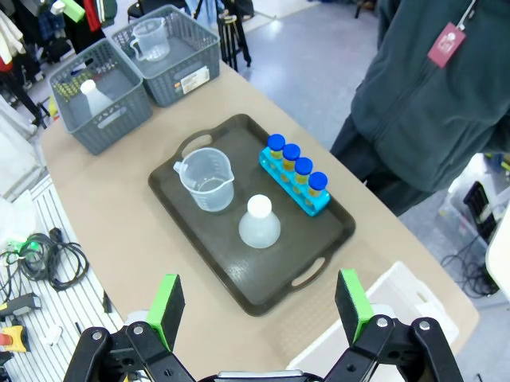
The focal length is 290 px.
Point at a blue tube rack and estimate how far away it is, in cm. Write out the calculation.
Pixel: (312, 204)
Edge pixels: (263, 149), (323, 208)
Size in the image = sqrt((323 - 263)**2 + (208 - 149)**2) = 84 px
Physical size ~ 17.5 cm
Distance from the camera = focal length * physical size / size in the image = 290 * 17.5 / 84 = 60.4 cm
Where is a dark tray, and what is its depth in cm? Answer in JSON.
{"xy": [259, 276], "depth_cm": 55.7}
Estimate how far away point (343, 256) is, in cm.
57.2
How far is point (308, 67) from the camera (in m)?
2.011
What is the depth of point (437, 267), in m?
0.548
